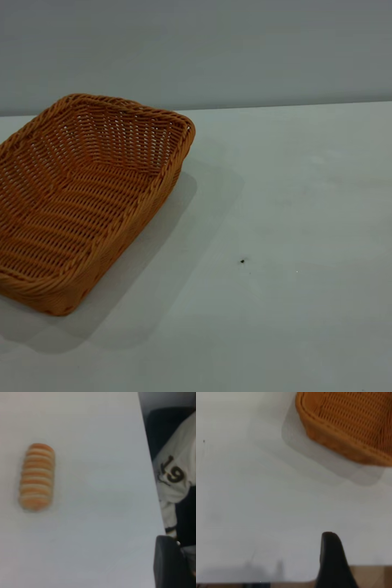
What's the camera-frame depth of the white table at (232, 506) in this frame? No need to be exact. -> I'd say 41 centimetres.
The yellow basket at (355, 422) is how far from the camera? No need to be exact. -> About 49 centimetres.
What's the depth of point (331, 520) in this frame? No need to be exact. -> About 43 centimetres.
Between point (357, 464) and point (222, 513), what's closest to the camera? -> Point (222, 513) is nearer the lens.
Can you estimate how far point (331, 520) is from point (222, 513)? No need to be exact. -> Around 18 centimetres, point to point.
